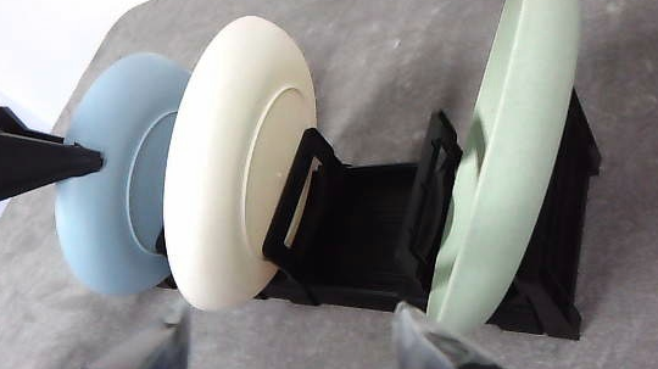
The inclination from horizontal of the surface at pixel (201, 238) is 88°.
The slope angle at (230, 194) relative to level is 74°.
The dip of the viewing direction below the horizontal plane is 42°.
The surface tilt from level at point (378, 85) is 0°.
